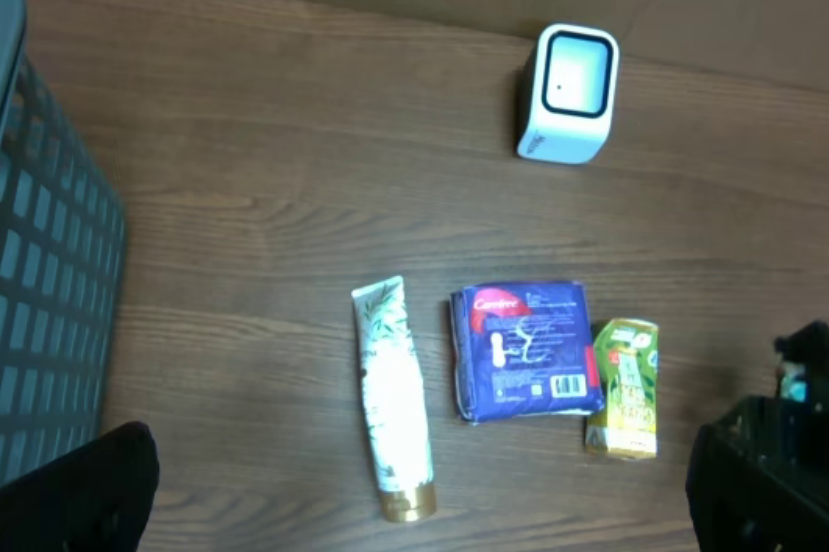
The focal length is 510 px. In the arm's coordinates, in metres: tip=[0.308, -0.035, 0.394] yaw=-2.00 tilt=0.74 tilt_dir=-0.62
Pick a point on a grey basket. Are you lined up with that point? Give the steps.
Grey basket: pixel (17, 242)
Where the gripper would land if lowered vertically: (340, 420)
Error right in the picture ≈ -0.186 m
Error up in the picture ≈ 0.095 m
Picture right, in the arm's axes = (cos(yaw), sin(yaw)) = (cos(-2.00), sin(-2.00)) = (-0.416, -0.909)
Picture up, in the arm's axes = (-sin(yaw), cos(yaw)) = (0.909, -0.416)
Move = error right · picture right + error up · picture up = -0.186 · (-0.416, -0.909) + 0.095 · (0.909, -0.416) = (0.164, 0.130) m
Goal = tip + move = (0.308, -0.035) + (0.164, 0.130) = (0.472, 0.095) m
Distance to move = √(0.164² + 0.130²) = 0.209 m
Lined up (within 0.02 m)? 0.209 ≥ 0.02, so no
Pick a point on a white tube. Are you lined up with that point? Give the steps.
White tube: pixel (389, 364)
Where the gripper would land if lowered vertically: (340, 420)
Error right in the picture ≈ 0.039 m
Error up in the picture ≈ 0.050 m
Picture right, in the arm's axes = (cos(yaw), sin(yaw)) = (cos(-2.00), sin(-2.00)) = (-0.416, -0.909)
Picture up, in the arm's axes = (-sin(yaw), cos(yaw)) = (0.909, -0.416)
Move = error right · picture right + error up · picture up = 0.039 · (-0.416, -0.909) + 0.050 · (0.909, -0.416) = (0.029, -0.056) m
Goal = tip + move = (0.308, -0.035) + (0.029, -0.056) = (0.337, -0.091) m
Distance to move = √(0.029² + (-0.056)²) = 0.063 m
Lined up (within 0.02 m)? 0.063 ≥ 0.02, so no
